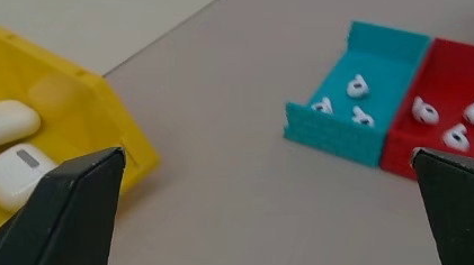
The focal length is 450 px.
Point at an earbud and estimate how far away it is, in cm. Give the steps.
Location: (423, 112)
Endpoints: (413, 105), (437, 121)
Size in pixels = √((437 − 413)² + (121 − 105)²) = 29 px
True size ≈ 2.1 cm
Distance = focal length × true size ÷ size in pixels = 450 × 2.1 ÷ 29 = 32.6 cm
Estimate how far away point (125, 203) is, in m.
0.292
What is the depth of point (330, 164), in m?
0.312
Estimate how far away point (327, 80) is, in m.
0.387
